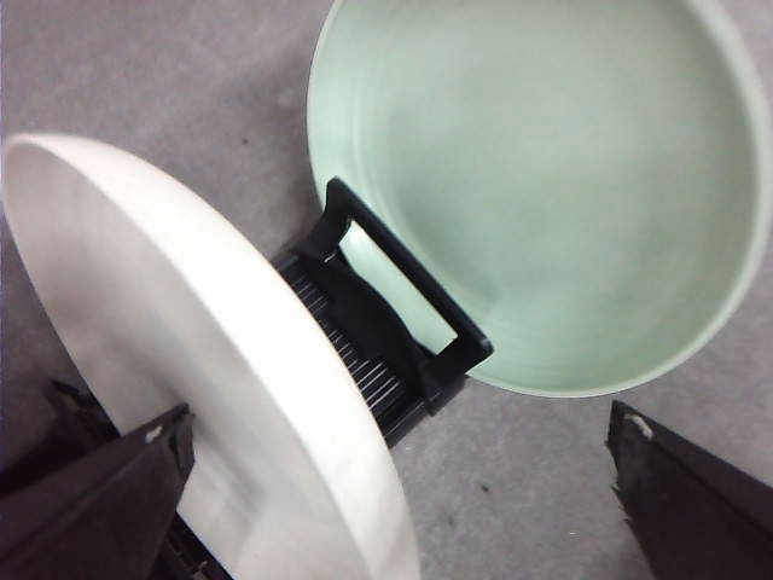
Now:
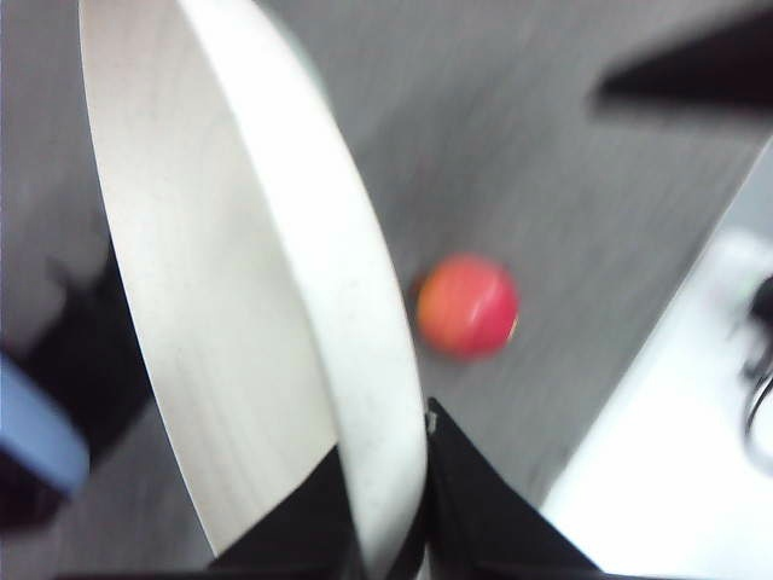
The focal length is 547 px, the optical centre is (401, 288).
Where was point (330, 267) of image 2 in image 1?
moved
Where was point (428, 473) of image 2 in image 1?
on the gripper
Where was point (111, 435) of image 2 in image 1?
out of view
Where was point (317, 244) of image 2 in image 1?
moved
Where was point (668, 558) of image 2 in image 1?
out of view
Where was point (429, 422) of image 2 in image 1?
on the gripper
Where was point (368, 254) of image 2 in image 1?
moved
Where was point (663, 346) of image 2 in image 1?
out of view
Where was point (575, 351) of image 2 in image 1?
out of view
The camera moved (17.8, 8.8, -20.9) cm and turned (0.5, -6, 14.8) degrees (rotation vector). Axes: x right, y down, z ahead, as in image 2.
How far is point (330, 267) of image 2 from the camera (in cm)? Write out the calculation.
In image 1: it moved, so can't triangulate
Depth by eye: about 7.2 cm
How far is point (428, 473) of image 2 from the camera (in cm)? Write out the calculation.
In image 1: it moves with the camera, so can't triangulate
Depth by eye: about 9.4 cm
